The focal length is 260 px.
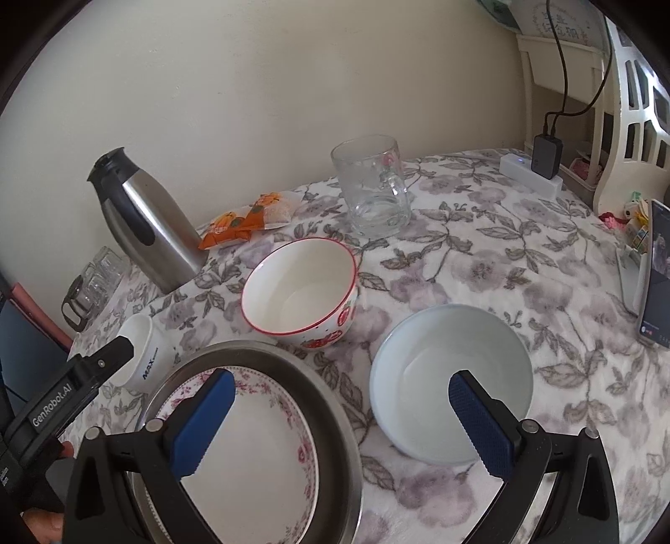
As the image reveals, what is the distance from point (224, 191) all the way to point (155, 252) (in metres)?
0.236

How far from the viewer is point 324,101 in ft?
1.256

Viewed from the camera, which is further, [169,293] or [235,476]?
[169,293]

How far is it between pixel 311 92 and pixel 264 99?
90 mm

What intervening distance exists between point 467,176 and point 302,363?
393 mm

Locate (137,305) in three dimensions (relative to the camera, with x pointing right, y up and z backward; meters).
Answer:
(-0.424, -0.021, -0.416)

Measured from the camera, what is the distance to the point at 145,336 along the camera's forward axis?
0.300 m

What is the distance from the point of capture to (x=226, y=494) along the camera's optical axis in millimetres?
158

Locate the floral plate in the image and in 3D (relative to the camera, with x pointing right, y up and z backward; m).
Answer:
(246, 452), at (-0.079, -0.133, -0.179)

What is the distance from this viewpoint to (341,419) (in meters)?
0.149

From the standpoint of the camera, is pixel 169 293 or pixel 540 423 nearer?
pixel 540 423

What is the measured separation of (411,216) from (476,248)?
0.100 metres

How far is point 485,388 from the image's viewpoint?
161mm

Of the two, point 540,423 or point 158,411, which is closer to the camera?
point 540,423

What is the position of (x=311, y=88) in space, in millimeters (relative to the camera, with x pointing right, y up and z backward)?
(-53, 382, -362)

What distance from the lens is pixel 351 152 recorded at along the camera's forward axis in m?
0.282

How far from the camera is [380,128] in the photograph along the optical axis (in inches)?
16.96

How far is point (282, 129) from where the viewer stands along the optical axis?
1.375 feet

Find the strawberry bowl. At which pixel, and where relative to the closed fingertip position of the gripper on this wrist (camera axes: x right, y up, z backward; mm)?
[300, 293], offset (-47, 38, -168)
